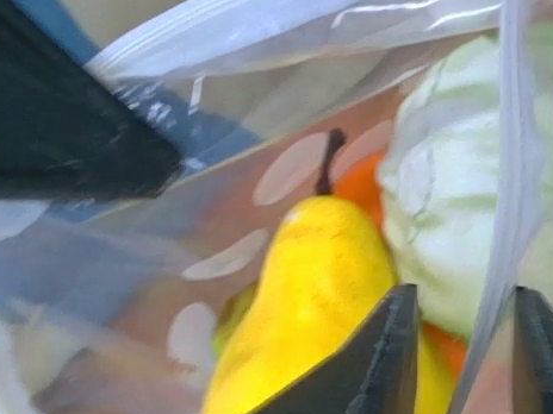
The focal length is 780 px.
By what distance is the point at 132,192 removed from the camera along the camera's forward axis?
0.543 feet

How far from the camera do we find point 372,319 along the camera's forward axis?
0.13m

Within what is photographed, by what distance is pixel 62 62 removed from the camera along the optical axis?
163 mm

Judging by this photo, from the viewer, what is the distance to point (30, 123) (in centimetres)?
16.0

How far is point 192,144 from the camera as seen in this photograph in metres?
0.18

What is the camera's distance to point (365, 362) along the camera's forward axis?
106mm

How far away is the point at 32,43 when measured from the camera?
0.16 metres
